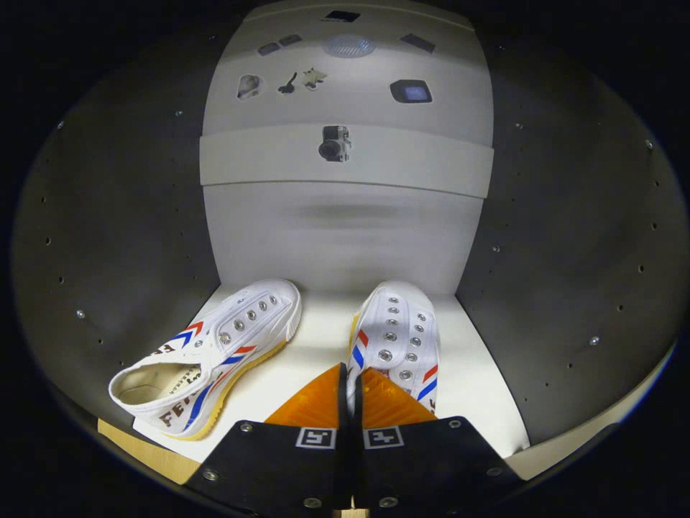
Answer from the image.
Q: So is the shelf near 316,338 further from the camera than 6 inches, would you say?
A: Yes.
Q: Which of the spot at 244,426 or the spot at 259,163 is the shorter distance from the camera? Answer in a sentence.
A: The closer one is the spot at 244,426.
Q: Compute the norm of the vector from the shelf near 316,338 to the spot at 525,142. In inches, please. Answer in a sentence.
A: It's about 12.1 inches.
